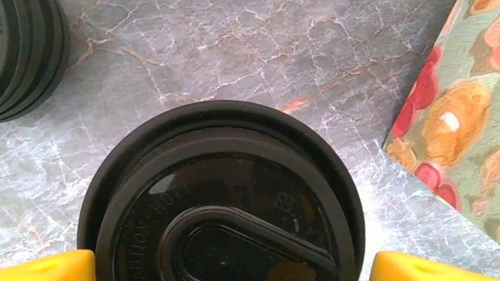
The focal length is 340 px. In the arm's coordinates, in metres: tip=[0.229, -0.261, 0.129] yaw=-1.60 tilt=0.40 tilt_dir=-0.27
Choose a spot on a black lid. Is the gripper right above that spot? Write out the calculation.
Black lid: at (224, 248)
Where the gripper would land: (232, 262)
Gap right in the image ≈ -0.001 m
Gap up in the image ≈ 0.005 m
Image right, in the arm's axes = (cos(yaw), sin(yaw)) = (cos(-1.60), sin(-1.60)) = (-0.029, -1.000)
Image up, in the arm's axes = (-sin(yaw), cos(yaw)) = (1.000, -0.029)
Move = gap right × image right + gap up × image up = -0.001 × (-0.029, -1.000) + 0.005 × (1.000, -0.029) = (0.005, 0.001) m
Goal = tip + move = (0.229, -0.261) + (0.005, 0.001) = (0.234, -0.260) m
Length of the move = √(0.005² + 0.001²) = 0.005 m
Lined up (within 0.02 m)? 0.005 < 0.02, so yes
